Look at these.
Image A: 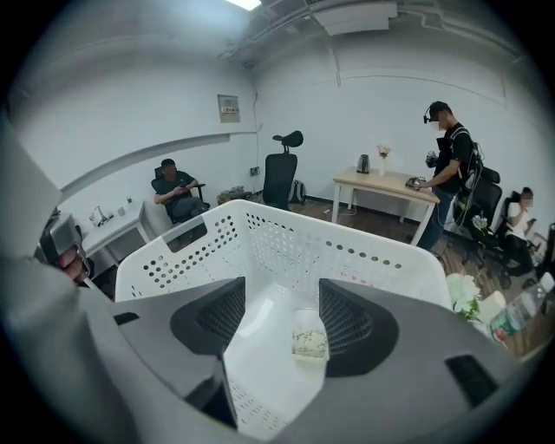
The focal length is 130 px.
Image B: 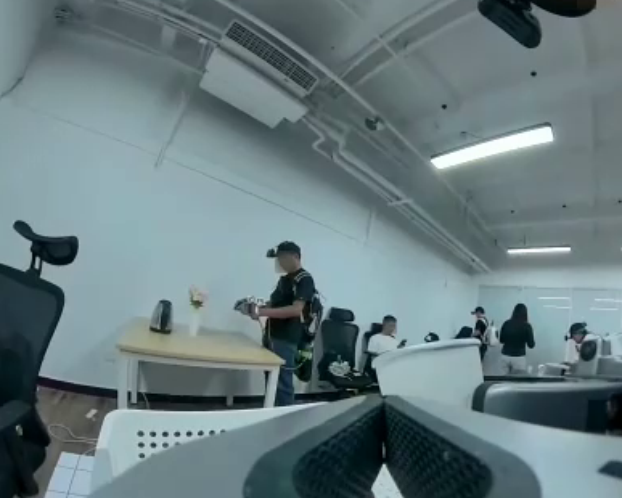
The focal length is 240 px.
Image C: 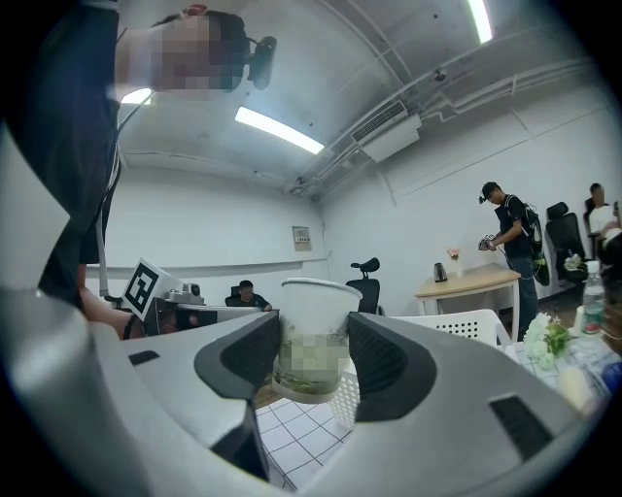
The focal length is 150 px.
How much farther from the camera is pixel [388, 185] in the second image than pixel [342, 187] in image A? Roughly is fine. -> 2 ft
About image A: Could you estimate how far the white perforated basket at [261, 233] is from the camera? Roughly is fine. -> 1 ft
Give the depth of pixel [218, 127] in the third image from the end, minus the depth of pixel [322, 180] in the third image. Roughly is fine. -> -4 ft
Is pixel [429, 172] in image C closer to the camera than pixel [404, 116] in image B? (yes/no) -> yes
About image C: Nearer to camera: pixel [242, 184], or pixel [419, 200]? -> pixel [419, 200]
